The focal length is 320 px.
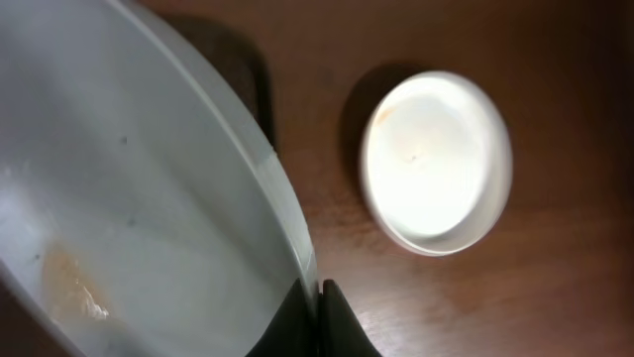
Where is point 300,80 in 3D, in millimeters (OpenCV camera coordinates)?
(-13, -94, 314)

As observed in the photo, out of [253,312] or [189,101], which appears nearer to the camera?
[189,101]

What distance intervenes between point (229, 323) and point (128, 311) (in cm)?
6.0

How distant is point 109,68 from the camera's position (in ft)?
0.345

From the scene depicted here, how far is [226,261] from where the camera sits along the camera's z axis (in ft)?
0.391

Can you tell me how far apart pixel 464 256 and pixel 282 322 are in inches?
13.88

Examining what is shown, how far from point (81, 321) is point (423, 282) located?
0.300 m

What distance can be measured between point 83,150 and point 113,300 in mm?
76

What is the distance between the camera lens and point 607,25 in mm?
508

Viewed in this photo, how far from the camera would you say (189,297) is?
13.6 cm

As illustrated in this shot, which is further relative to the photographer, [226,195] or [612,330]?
[612,330]

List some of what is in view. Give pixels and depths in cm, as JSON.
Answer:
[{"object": "smeared plate", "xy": [130, 199], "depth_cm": 12.8}]

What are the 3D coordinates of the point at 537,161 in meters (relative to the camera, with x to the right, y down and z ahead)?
(0.296, -0.021, 0.423)

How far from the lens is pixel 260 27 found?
0.997 ft

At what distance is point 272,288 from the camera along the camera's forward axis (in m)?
0.114

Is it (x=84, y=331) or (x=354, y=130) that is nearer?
(x=84, y=331)

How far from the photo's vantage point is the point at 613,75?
1.645 ft

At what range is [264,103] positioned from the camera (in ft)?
0.980
